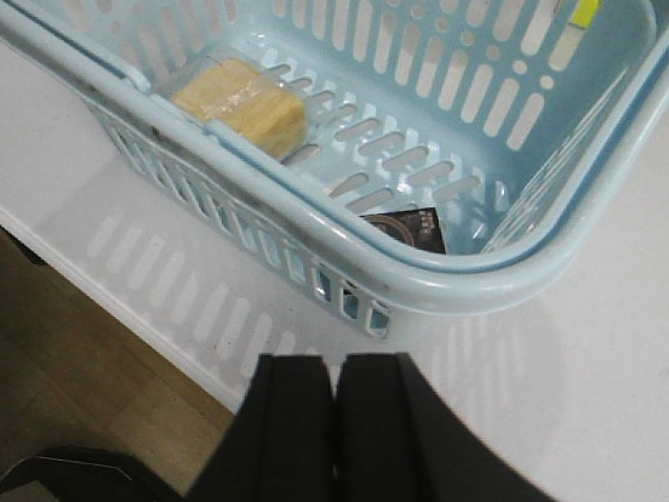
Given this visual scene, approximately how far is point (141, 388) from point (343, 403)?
3.719ft

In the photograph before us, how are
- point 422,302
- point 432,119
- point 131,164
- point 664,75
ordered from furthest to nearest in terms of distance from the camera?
point 432,119 > point 131,164 > point 664,75 > point 422,302

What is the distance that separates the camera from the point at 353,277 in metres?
0.220

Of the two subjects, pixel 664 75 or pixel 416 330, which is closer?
pixel 664 75

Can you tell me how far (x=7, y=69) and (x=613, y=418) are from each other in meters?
0.503

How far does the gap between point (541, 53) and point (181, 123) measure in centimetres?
22.8

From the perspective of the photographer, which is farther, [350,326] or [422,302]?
[350,326]

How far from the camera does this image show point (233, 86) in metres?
0.398

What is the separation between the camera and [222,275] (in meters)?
0.402

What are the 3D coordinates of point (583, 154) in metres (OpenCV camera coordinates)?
(0.096, -0.037, 0.233)

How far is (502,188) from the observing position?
0.430 metres

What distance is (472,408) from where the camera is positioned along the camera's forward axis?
0.371 metres

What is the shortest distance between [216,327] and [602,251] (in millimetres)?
269

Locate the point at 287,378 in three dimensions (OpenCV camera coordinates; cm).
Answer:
(-0.8, 2.2, 10.5)

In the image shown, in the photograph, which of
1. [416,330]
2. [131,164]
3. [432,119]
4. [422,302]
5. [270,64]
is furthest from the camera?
[270,64]

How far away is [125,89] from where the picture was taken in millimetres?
235

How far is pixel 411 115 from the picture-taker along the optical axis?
1.483 ft

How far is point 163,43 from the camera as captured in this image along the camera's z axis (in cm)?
41.3

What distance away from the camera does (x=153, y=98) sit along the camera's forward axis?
24.1 centimetres

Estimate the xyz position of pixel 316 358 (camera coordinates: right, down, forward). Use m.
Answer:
(-0.003, 0.020, 0.112)

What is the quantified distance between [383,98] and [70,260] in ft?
0.835

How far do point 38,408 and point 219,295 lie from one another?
35.92 inches

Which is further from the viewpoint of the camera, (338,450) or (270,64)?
(270,64)
